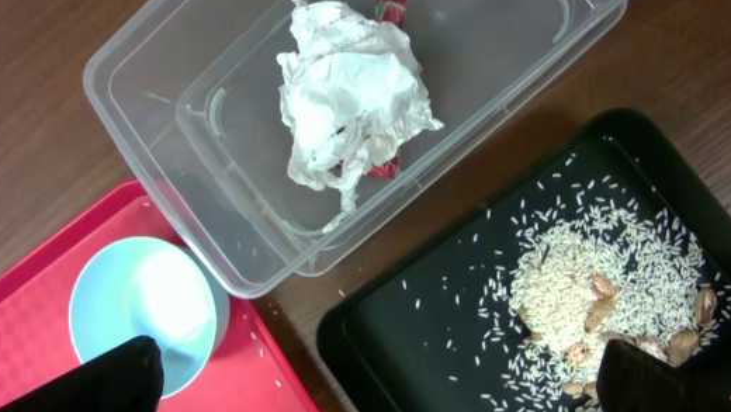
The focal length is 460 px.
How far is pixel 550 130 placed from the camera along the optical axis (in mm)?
333

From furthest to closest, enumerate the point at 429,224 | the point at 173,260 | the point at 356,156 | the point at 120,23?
the point at 120,23 → the point at 173,260 → the point at 429,224 → the point at 356,156

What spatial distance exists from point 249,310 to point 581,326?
248 mm

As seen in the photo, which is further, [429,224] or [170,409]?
[170,409]

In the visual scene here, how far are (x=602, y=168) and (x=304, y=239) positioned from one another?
9.03 inches

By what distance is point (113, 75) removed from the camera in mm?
293

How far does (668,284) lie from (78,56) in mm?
515

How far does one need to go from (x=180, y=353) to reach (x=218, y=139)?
176 mm

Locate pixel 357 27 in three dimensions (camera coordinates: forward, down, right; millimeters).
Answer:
(304, -121, -5)

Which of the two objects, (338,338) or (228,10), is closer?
(228,10)

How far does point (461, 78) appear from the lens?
0.34 metres

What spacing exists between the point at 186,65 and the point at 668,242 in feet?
1.23

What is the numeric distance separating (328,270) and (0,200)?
0.31 metres

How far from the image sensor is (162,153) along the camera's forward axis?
0.30 metres

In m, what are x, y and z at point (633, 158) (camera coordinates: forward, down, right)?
(0.319, -0.034, 0.192)

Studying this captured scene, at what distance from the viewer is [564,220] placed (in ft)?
1.08

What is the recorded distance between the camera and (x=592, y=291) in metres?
0.32

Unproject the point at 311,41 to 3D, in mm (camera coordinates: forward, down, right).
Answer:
(310, -113, -37)

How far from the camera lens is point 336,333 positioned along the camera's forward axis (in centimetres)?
35.6

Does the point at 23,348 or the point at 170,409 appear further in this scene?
the point at 23,348

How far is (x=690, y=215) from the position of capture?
30.5 cm

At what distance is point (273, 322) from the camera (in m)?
0.37

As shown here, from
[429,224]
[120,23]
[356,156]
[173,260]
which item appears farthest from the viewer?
[120,23]
